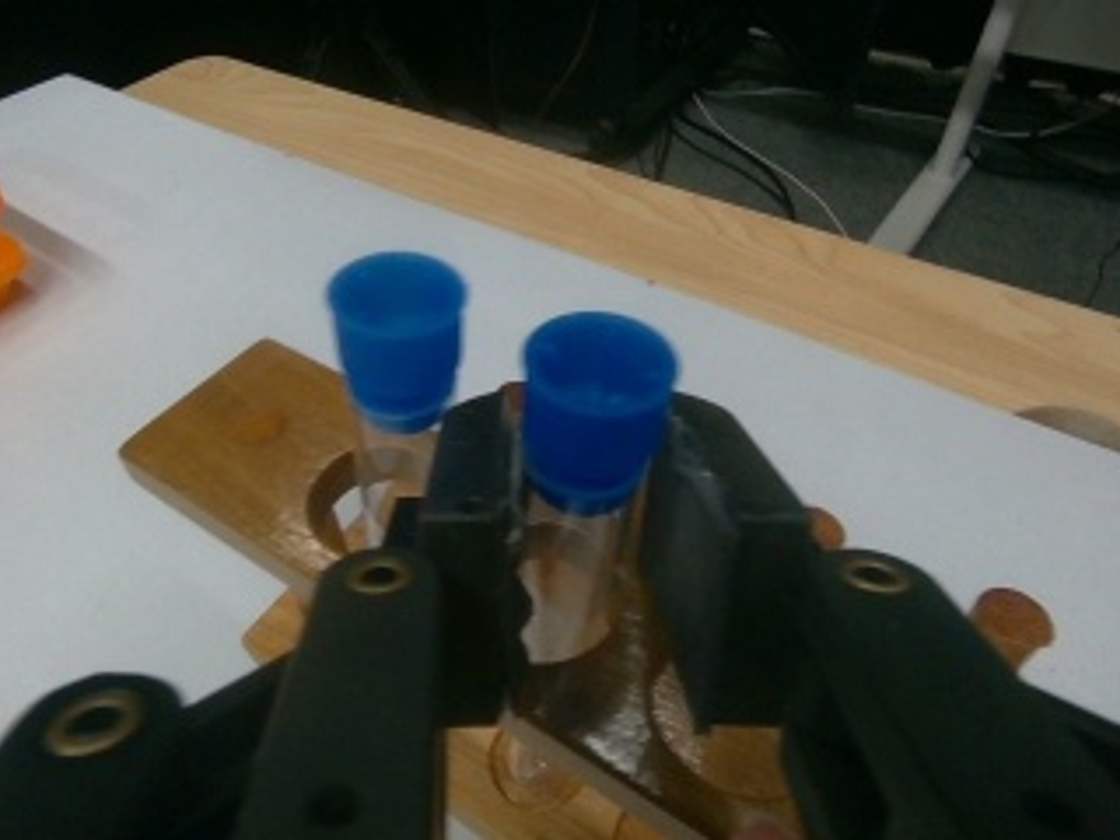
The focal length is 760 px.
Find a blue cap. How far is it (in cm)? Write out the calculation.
Pixel: (397, 292)
Endpoints: (337, 343), (460, 343)
Size in pixels = 460 - 337 = 123 px
Actual size ≈ 1.4 cm
Distance from the camera = focal length · actual size / size in pixels = 760 · 1.4 / 123 = 8.7 cm
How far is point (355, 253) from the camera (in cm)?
31.4
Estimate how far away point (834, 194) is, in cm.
146.1
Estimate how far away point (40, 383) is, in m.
0.270
